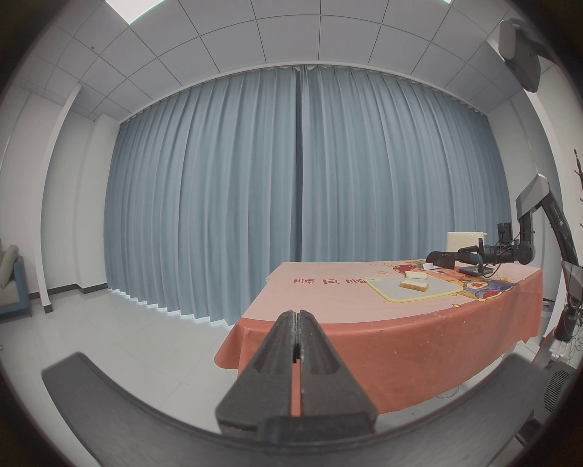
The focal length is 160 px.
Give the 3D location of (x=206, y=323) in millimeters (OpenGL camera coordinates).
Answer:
(-851, -927, -1323)

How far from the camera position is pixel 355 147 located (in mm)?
1255

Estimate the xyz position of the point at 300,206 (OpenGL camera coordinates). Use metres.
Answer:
(0.076, 0.202, -1.278)

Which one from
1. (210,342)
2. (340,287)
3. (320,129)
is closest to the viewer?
(340,287)

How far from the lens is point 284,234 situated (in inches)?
50.00

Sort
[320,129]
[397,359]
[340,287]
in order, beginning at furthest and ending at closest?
[320,129] → [340,287] → [397,359]

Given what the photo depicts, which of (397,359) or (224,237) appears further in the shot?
(224,237)

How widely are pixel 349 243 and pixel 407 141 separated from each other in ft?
3.886

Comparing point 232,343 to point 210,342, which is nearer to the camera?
point 232,343

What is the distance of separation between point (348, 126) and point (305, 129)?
403 millimetres

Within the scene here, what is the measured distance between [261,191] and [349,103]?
1.261m

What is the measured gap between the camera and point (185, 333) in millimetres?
1110

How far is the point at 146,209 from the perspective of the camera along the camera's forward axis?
1.390 meters

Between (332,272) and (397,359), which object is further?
(332,272)

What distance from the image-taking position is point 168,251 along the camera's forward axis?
53.99 inches

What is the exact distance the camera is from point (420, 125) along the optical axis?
1.165 m

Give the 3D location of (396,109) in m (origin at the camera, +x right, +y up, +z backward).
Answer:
(1.108, 1.283, -1.199)

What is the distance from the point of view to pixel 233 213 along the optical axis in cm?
134.9

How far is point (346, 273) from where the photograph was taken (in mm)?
568

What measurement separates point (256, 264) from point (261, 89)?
1819mm

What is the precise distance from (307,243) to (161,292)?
1.697 metres

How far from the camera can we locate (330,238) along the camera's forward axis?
1248 millimetres

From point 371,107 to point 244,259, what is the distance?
1.938 meters
